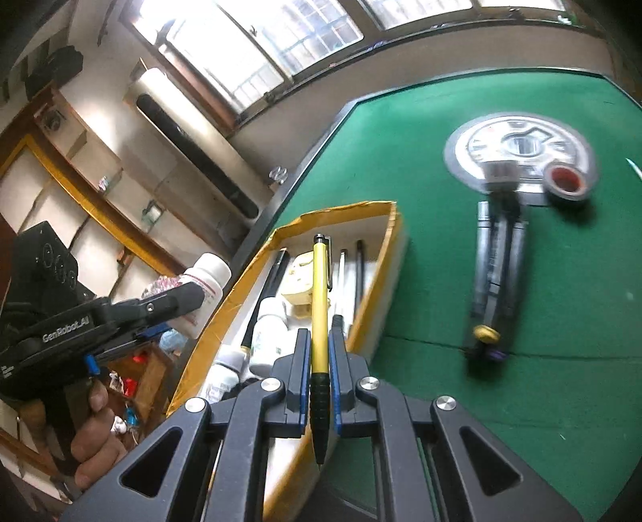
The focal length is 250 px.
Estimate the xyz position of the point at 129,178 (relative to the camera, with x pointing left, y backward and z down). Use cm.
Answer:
(138.6, -130.2, -67.1)

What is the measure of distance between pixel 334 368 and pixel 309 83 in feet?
5.059

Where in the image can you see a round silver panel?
(519, 150)

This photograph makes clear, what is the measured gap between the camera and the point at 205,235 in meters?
1.860

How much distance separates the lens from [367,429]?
0.205 ft

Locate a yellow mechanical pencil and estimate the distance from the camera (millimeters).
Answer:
(319, 297), 137 millimeters

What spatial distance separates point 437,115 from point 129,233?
1.876m

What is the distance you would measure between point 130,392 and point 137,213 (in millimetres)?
1223

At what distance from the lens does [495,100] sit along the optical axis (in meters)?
0.285

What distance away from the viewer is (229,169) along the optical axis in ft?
5.271

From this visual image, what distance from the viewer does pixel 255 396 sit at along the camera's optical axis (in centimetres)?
6.9

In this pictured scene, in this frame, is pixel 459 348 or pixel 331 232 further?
pixel 331 232

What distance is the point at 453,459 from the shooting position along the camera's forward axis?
40 mm

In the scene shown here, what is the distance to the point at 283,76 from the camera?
1.240 meters

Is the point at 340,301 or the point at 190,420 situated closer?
the point at 190,420

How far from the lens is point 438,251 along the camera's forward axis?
0.687 feet

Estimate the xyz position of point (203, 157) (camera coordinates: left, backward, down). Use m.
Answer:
(0.816, -1.457, -0.791)

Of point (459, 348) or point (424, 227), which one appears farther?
point (424, 227)

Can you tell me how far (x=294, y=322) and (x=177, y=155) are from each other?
1.853 m

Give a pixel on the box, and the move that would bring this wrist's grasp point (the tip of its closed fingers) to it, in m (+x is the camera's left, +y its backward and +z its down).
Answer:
(344,209), offset (-0.025, -0.122, -0.100)
